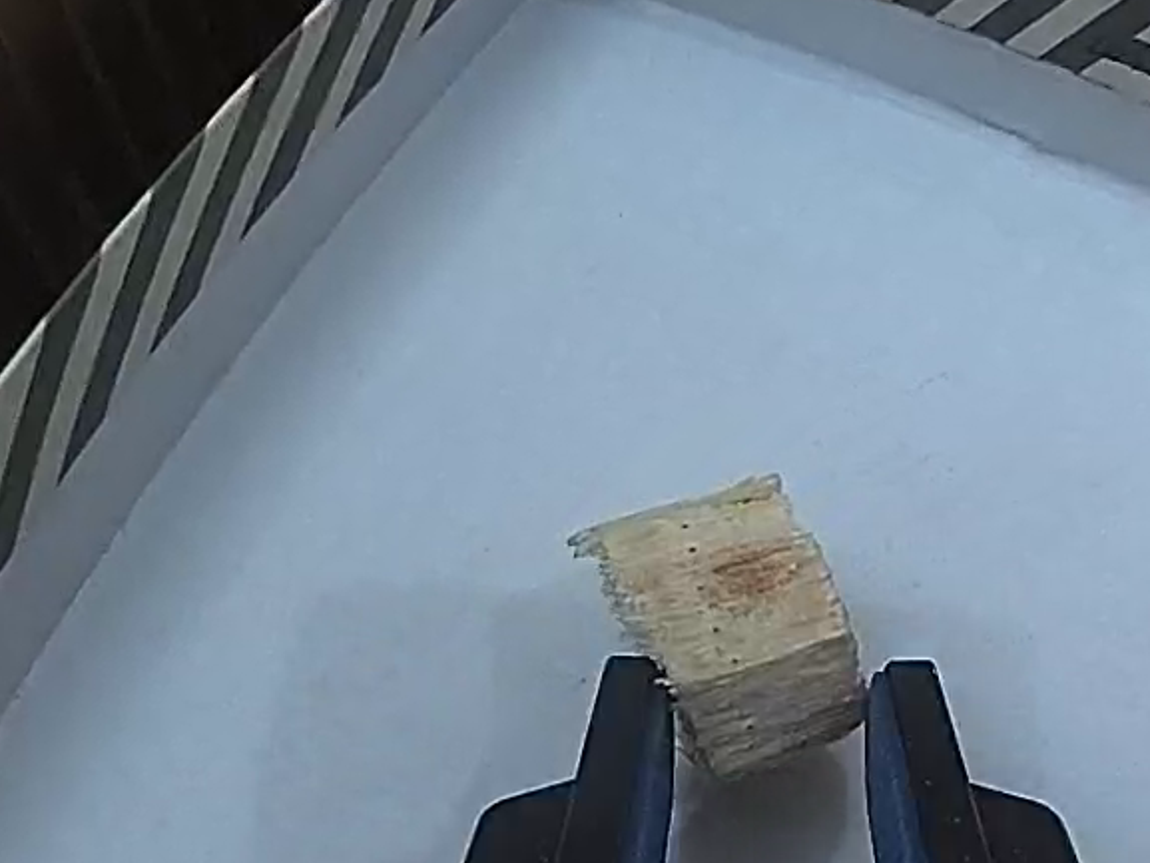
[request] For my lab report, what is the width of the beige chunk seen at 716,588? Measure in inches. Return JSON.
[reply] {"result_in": 0.8}
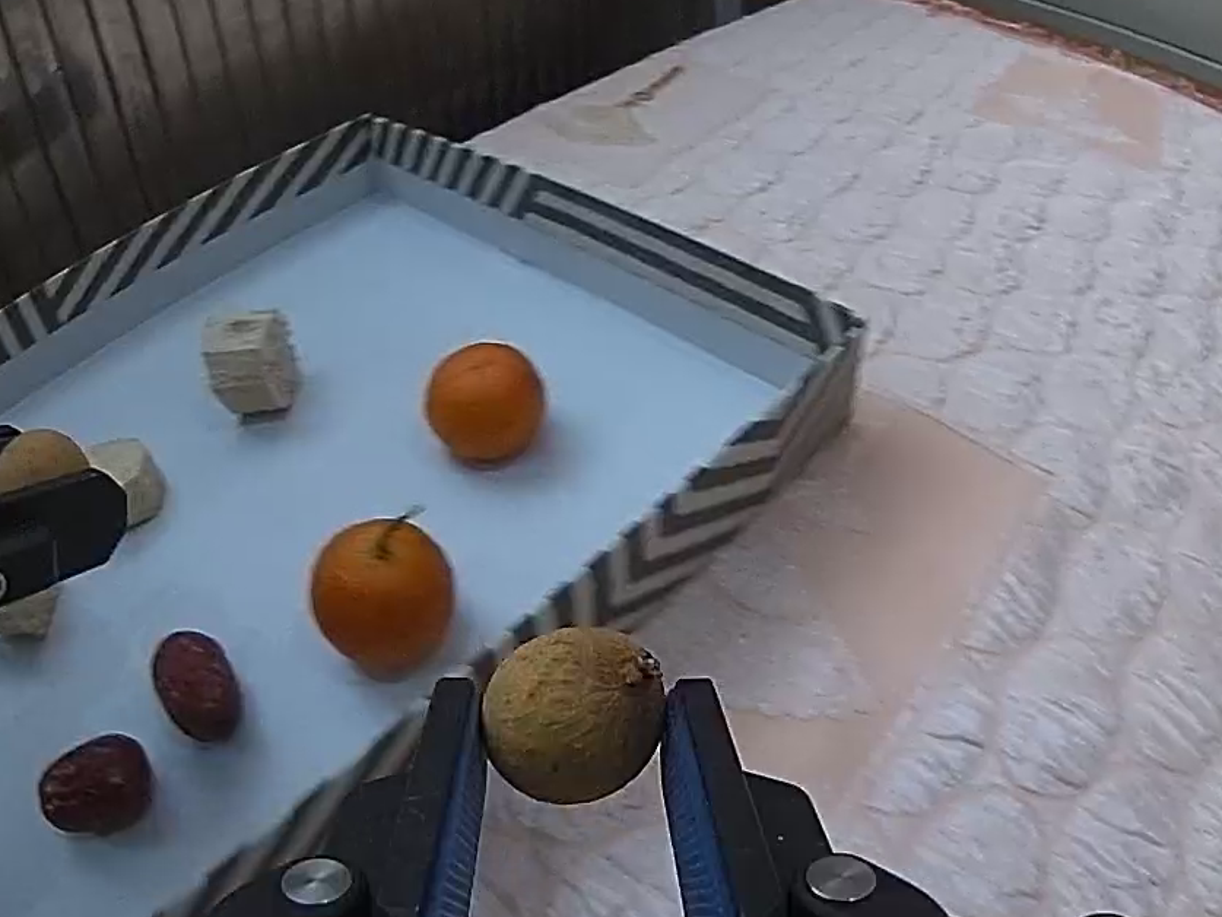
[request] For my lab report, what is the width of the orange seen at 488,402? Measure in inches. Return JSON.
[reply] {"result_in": 1.2}
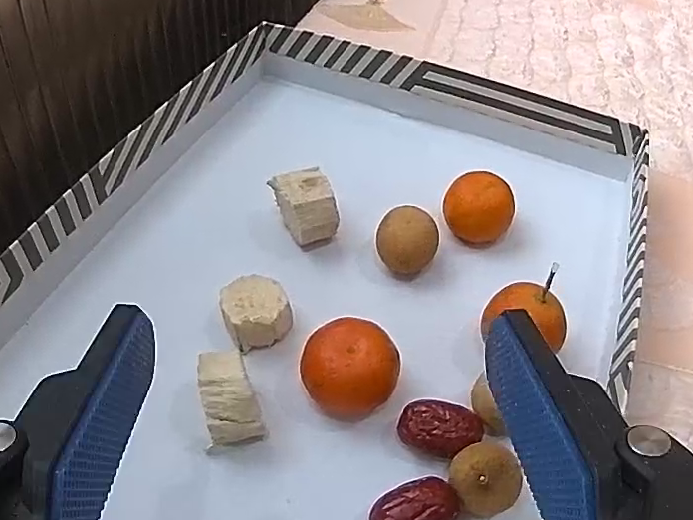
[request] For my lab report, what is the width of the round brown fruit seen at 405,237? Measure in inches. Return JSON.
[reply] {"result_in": 1.0}
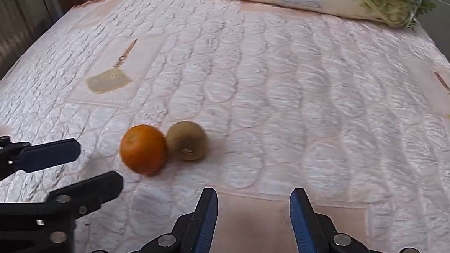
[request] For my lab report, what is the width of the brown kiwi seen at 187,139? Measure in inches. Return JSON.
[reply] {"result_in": 1.1}
